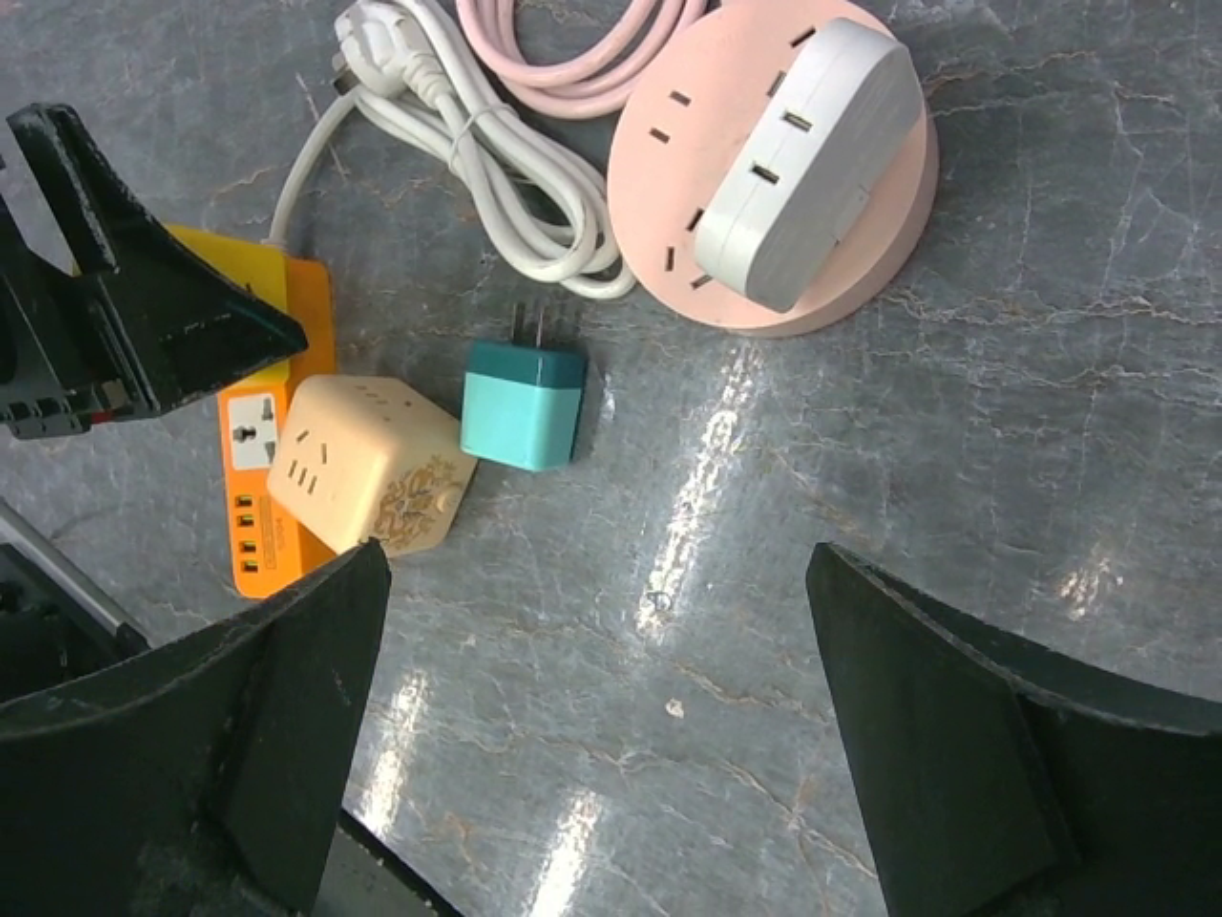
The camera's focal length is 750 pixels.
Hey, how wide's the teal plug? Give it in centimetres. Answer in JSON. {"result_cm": 4.5}
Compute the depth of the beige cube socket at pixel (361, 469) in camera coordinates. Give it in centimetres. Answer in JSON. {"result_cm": 27.5}
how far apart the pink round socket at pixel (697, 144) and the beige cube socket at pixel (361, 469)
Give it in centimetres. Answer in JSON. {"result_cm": 16.2}
